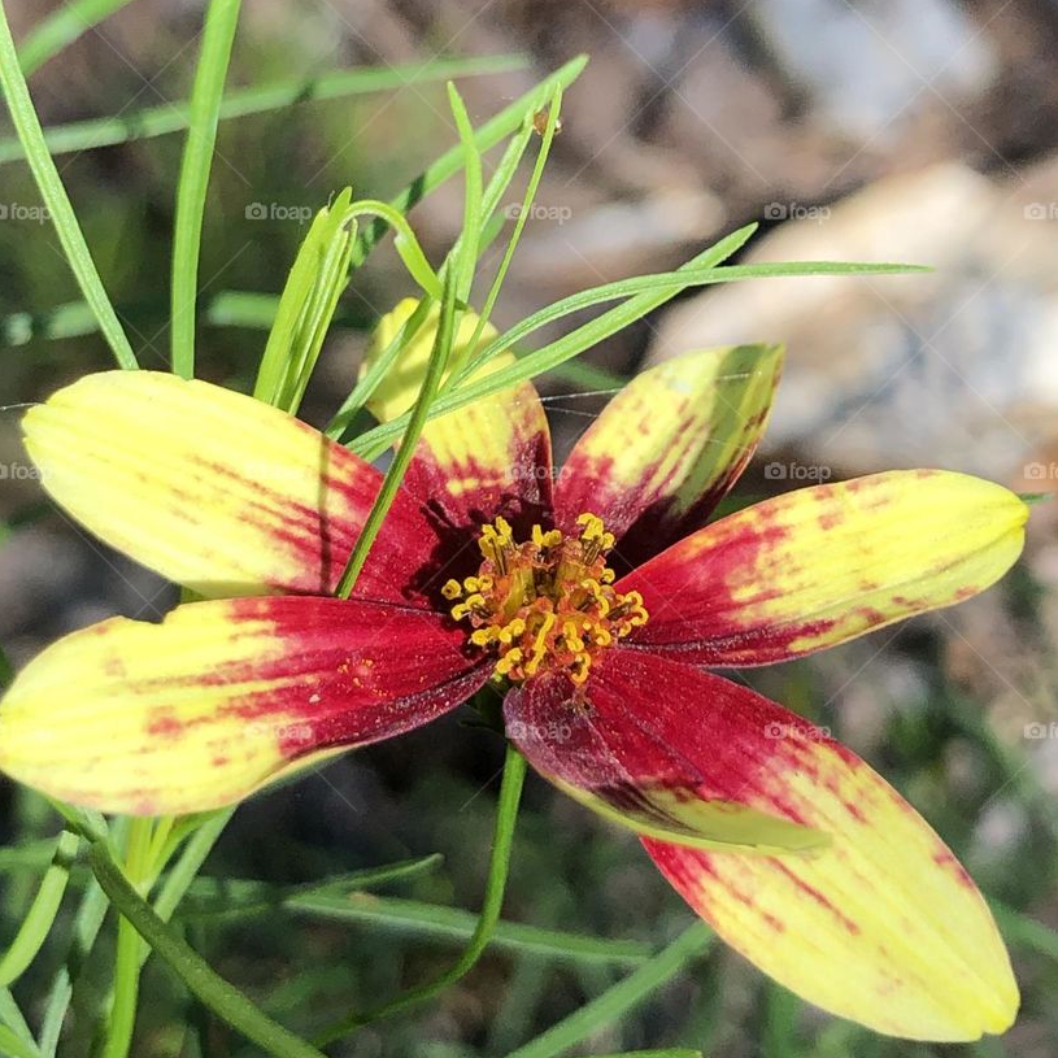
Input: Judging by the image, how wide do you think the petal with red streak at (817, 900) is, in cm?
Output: about 0.9 cm
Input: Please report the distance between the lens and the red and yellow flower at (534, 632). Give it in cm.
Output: about 9.5 cm
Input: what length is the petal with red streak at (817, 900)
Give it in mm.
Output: about 21 mm
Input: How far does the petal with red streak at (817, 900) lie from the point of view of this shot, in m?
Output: about 0.088 m
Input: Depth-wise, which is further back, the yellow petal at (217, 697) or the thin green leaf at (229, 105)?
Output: the thin green leaf
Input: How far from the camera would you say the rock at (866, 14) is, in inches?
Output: about 10.1 in
